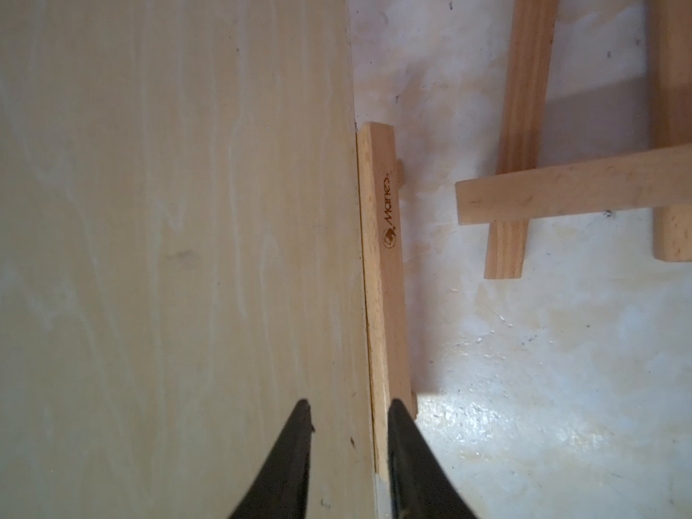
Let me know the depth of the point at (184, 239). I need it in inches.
4.4 in
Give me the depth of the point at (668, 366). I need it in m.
0.150 m
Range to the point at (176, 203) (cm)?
10.9 cm
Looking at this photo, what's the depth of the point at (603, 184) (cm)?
11.9 cm
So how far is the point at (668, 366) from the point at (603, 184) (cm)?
10.4 cm
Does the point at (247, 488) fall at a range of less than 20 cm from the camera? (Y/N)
Y
